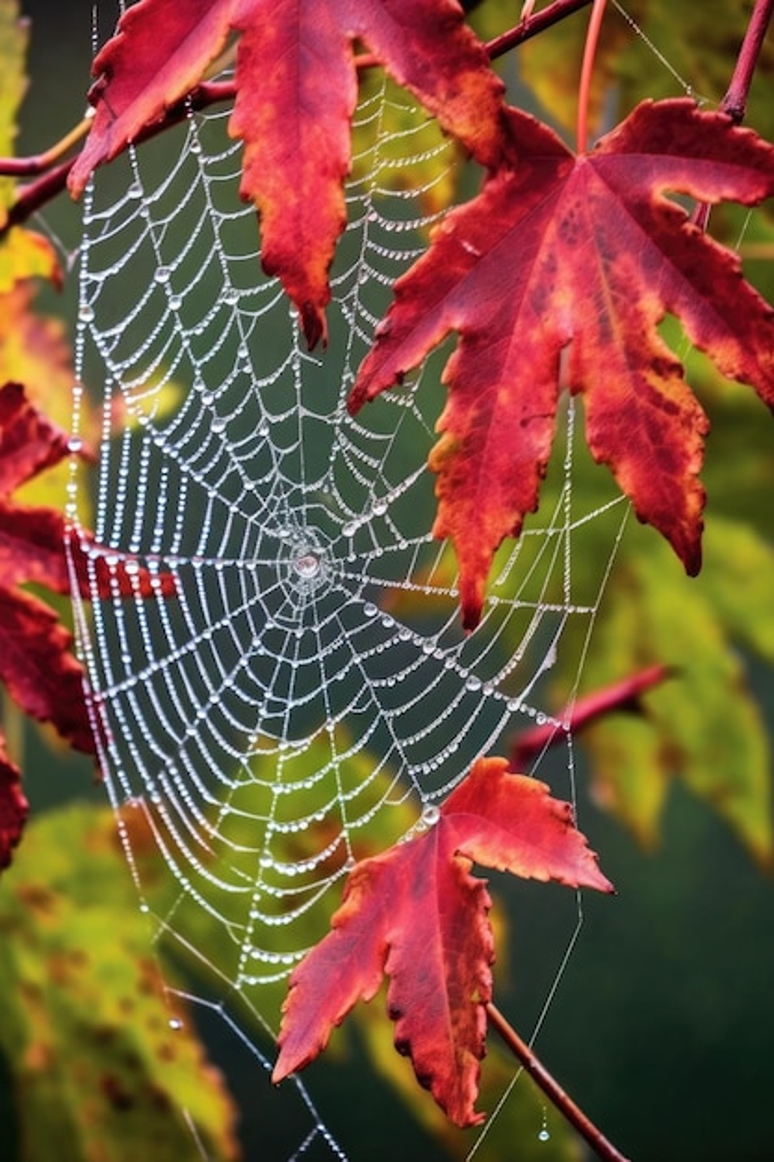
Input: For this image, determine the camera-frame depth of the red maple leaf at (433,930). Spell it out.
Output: fifty-two centimetres
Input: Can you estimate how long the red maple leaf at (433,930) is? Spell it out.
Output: eight centimetres
